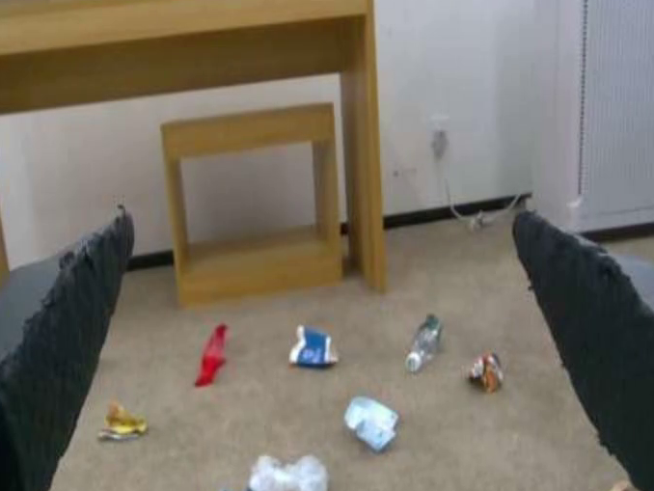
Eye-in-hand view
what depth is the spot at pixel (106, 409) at 41.8 inches
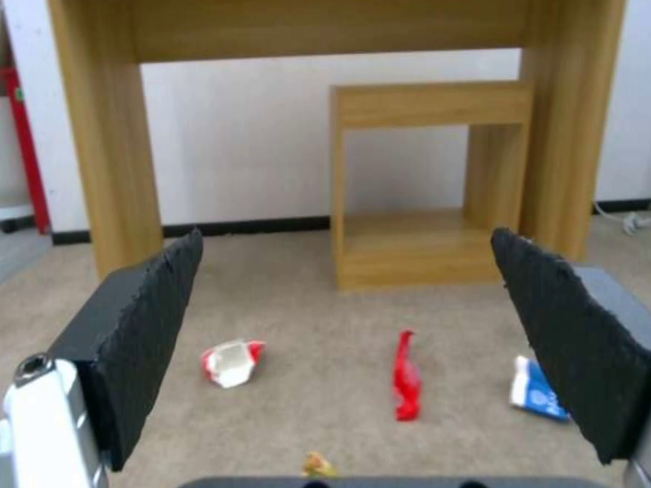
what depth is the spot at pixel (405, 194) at 61.6 inches
